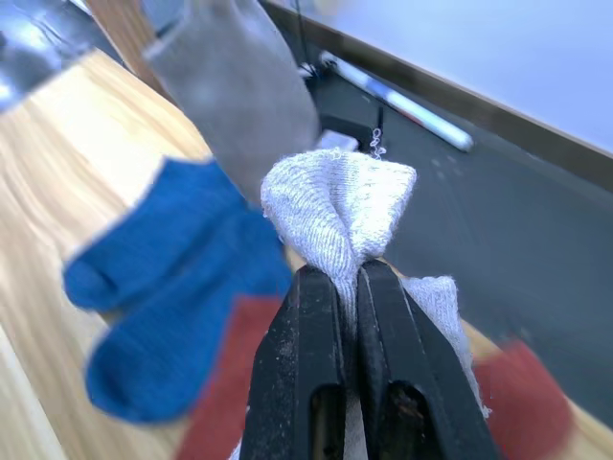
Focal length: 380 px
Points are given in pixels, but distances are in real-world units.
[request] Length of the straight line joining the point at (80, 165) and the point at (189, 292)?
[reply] 0.210 meters
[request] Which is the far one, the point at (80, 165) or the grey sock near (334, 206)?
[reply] the point at (80, 165)
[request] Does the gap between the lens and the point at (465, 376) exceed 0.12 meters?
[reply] no
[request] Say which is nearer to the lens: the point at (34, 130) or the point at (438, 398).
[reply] the point at (438, 398)
